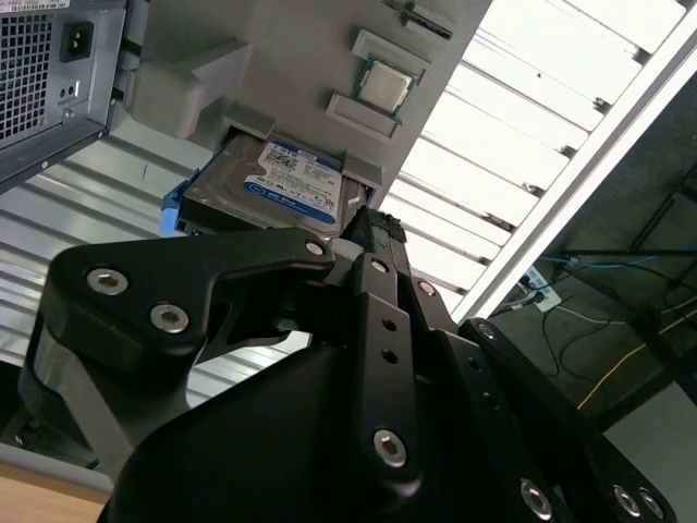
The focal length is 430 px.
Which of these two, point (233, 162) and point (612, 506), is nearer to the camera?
point (612, 506)

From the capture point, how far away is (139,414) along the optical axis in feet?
0.216

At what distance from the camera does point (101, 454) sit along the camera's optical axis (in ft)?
0.214

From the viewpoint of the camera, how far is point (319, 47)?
0.314 meters

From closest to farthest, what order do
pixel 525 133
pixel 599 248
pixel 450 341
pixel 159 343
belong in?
pixel 159 343
pixel 450 341
pixel 525 133
pixel 599 248

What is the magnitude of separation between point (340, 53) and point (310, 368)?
0.949 ft

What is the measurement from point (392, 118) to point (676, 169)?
49.16 inches

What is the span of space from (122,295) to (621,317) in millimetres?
1686

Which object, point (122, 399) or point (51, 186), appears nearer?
point (122, 399)

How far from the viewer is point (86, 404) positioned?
6.8cm

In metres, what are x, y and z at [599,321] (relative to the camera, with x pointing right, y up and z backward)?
(0.880, -0.217, -1.490)

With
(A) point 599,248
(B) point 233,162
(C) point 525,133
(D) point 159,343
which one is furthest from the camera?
(A) point 599,248

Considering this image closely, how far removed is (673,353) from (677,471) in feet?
1.654

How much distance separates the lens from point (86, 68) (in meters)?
0.315

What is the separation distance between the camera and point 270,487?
0.190 ft

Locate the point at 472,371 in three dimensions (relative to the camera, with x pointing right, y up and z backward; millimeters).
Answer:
(26, -23, -91)

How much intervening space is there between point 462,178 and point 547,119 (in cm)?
7.9

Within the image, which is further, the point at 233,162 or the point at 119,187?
the point at 119,187

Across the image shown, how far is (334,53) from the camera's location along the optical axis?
1.036ft

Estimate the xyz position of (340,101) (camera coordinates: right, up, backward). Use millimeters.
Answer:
(-5, 119, -326)

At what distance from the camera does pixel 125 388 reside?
0.069m

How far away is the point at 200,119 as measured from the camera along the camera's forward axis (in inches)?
13.62

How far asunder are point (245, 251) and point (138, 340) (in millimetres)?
36
